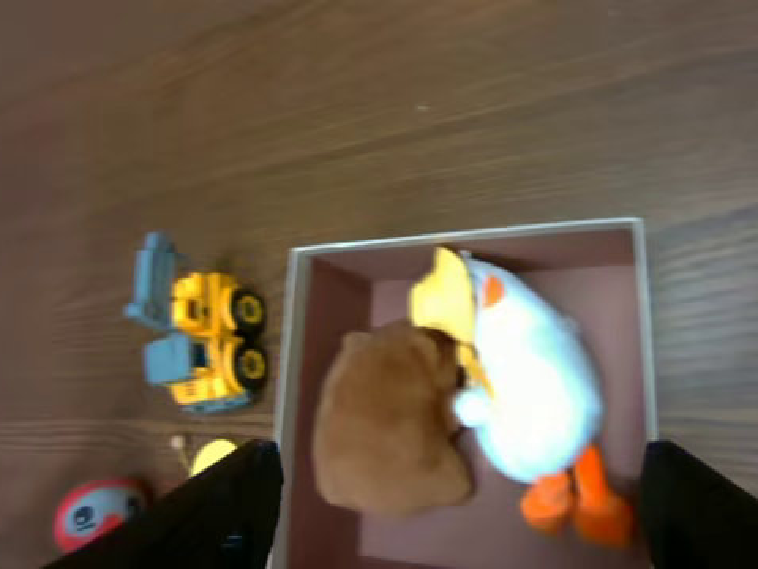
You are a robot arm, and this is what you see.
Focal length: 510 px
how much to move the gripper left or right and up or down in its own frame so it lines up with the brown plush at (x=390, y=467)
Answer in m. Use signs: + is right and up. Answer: [-0.034, -0.133]
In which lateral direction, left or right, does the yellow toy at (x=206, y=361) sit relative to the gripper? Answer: left
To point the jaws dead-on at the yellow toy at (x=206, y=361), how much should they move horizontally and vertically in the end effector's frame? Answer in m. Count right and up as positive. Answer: [-0.177, -0.131]
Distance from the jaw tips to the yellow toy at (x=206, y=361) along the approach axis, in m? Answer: 0.235
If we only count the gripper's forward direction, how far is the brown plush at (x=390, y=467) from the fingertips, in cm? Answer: 13.7
